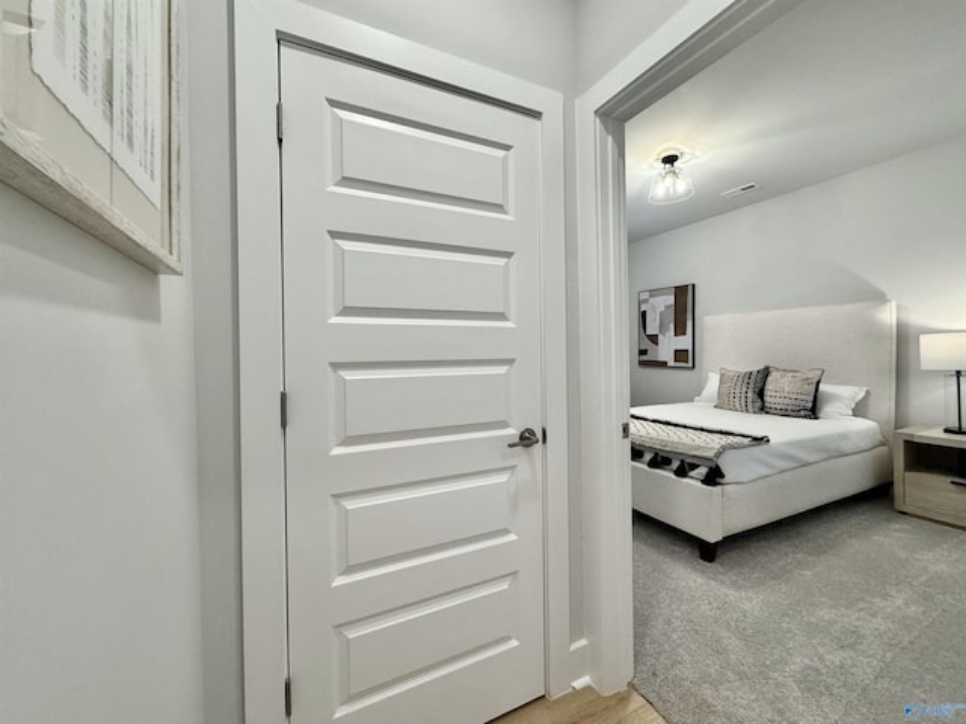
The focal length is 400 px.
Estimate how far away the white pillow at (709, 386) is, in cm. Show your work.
Edge pixels: (710, 372), (705, 403)
Physical span: about 33.4 cm
Span in the image = sqrt((710 - 705)^2 + (403 - 372)^2) = 31 px
Distance from the camera = focal length * physical span / span in the image = 400 * 33.4 / 31 = 431.0 cm
